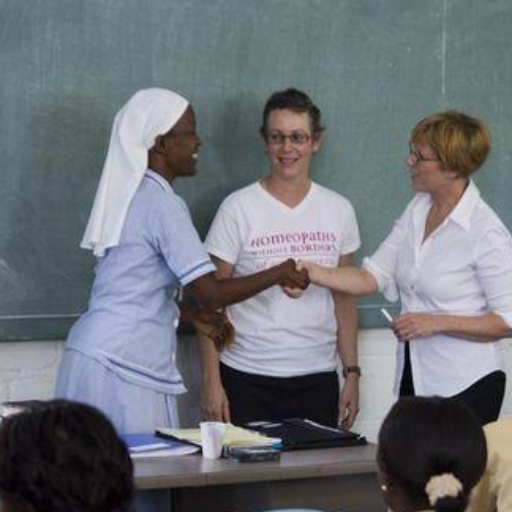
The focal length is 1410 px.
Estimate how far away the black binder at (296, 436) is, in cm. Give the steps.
Edges: (242, 426), (366, 443)
Actual span ≈ 36.7 cm
Span in pixels = sqrt((366 - 242)^2 + (443 - 426)^2) = 125 px
Distance from the camera = focal length * actual span / span in pixels = 1410 * 36.7 / 125 = 414.0 cm
